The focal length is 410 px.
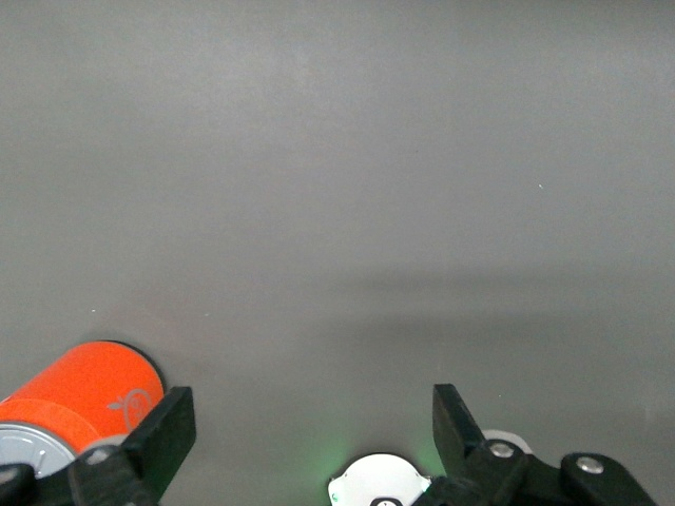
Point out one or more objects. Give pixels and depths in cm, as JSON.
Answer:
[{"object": "cylinder", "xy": [85, 395], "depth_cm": 54.2}]

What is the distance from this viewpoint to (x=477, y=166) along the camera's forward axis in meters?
0.594

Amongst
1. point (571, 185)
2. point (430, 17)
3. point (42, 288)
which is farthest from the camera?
point (42, 288)

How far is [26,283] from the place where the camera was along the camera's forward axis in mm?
643

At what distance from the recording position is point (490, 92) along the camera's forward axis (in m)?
0.568

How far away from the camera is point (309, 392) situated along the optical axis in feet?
2.252

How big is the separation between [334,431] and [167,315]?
343 millimetres

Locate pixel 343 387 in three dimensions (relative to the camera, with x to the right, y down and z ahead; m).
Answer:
(0.004, 0.217, 0.683)

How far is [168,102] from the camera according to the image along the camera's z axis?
576 mm

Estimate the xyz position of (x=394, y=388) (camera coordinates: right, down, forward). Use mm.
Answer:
(91, 219, 683)

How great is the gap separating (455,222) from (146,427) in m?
0.553

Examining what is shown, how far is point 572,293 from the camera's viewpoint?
639mm

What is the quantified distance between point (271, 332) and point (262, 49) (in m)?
0.420

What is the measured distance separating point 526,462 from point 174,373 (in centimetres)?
67.8

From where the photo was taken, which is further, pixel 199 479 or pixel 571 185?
pixel 199 479

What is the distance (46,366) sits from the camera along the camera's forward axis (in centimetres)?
67.7

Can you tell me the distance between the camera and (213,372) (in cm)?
67.9

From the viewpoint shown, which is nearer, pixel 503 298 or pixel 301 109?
pixel 301 109
